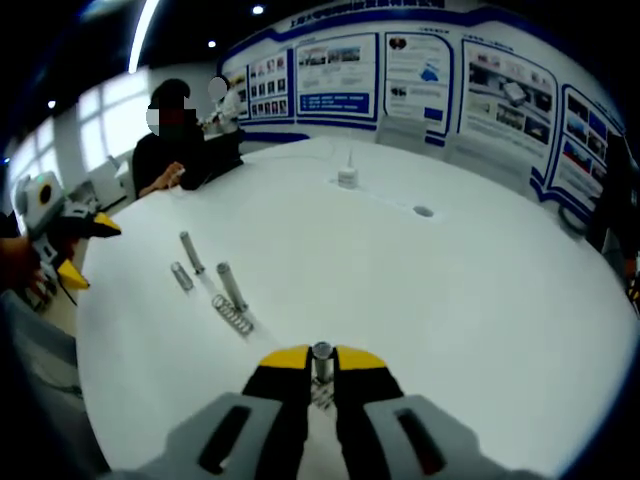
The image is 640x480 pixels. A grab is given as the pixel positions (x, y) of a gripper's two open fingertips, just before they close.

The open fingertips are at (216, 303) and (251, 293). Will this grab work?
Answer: Yes

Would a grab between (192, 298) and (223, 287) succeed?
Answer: No

